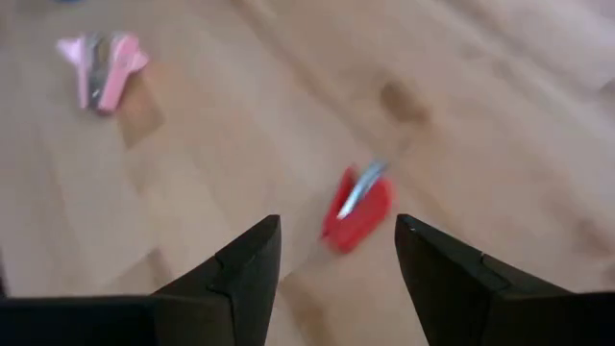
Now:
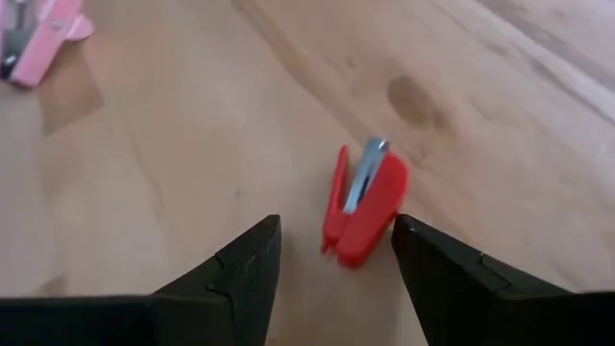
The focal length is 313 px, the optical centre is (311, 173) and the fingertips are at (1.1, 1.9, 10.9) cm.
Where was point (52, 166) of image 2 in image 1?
[136, 171]
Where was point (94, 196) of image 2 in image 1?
[170, 190]
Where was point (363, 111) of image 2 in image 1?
[361, 113]
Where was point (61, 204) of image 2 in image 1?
[148, 197]
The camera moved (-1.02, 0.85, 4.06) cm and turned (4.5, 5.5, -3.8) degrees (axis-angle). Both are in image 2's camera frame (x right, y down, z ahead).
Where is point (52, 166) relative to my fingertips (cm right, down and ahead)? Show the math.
In image 1: (136, 171)
Lens distortion: small
Corrected for the turn = (136, 171) rotated by (-4.5, -5.5, 3.8) degrees = (94, 183)
Disparity in x = 94 - 52 = 42 px
Pixels from centre = 94 - 311 = -217 px
Depth = (focal length · move right - pixels from centre · move ahead) / disparity = (313 · (-1.02) - (-217) · 4.06) / 42 = (-319.26 - (-881.02)) / 42 = 561.76 / 42 = 13.4 cm
Right of the camera ≈ -11.3 cm
Down from the camera ≈ -0.3 cm
Offset = (right, down, depth) - fingertips = (-11.3, -0.3, 13.4) - (1.1, 1.9, 10.9) = (-12.4, -2.2, 2.5) cm
Between the fingers? no
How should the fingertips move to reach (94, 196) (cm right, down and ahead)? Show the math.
In image 1: (170, 190)
Lens distortion: small
Corrected for the turn = (170, 190) rotated by (-4.5, -5.5, 3.8) degrees = (129, 205)
Disparity in x = 129 - 94 = 35 px
Pixels from centre = 129 - 311 = -182 px
Depth = (focal length · move right - pixels from centre · move ahead) / disparity = (313 · (-1.02) - (-182) · 4.06) / 35 = (-319.26 - (-738.92)) / 35 = 419.66 / 35 = 12.0 cm
Right of the camera = (x - centre x) · depth / focal length = (94 - 311) · 12.0 / 313 = -8.3 cm
Down from the camera = (y - centre y) · depth / focal length = (196 - 173) · 12.0 / 313 = 0.9 cm
Offset = (right, down, depth) - fingertips = (-8.3, 0.9, 12.0) - (1.1, 1.9, 10.9) = (-9.4, -1.0, 1.1) cm
Between the fingers? no
